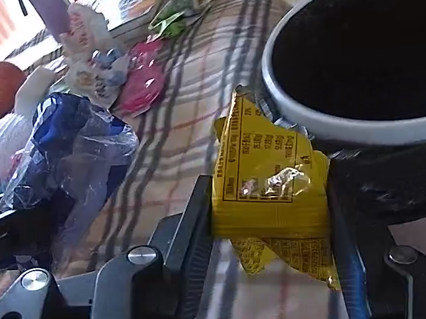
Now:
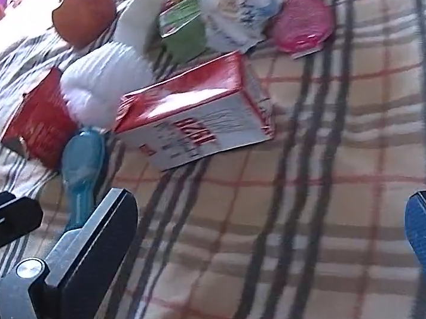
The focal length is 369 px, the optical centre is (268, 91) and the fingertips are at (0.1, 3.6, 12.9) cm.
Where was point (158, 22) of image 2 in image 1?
[46, 95]
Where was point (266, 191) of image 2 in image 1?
[102, 217]
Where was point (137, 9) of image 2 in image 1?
[31, 84]
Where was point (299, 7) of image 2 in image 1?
[141, 74]
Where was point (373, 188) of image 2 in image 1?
[164, 209]
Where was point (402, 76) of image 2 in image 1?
[202, 123]
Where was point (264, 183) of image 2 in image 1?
[101, 212]
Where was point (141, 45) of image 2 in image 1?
[32, 114]
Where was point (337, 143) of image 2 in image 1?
[149, 179]
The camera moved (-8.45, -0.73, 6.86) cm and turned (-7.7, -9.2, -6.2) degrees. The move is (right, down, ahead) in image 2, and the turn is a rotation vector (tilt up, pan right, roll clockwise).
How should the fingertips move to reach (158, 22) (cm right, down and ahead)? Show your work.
Match in image 1: (46, 95)
Lens distortion: too large to triangulate
Depth ≈ 32.7 cm
Right of the camera ≈ -10.2 cm
Down from the camera ≈ -6.4 cm
From the fingertips = (right, down, depth) − fingertips = (-10.2, -6.4, 32.7) − (0.1, 3.6, 12.9) = (-10.3, -10.0, 19.8) cm
Would the fingertips close on that exact spot? no
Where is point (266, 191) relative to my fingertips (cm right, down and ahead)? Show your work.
Match in image 1: (102, 217)
Lens distortion: too large to triangulate
Depth ≈ 19.1 cm
Right of the camera = (x − centre x) × depth / focal length = (266 − 268) × 19.1 / 369 = -0.1 cm
Down from the camera = (y − centre y) × depth / focal length = (191 − 91) × 19.1 / 369 = 5.2 cm
From the fingertips = (right, down, depth) − fingertips = (-0.1, 5.2, 19.1) − (0.1, 3.6, 12.9) = (-0.2, 1.6, 6.2) cm
Would the fingertips close on that exact spot? no
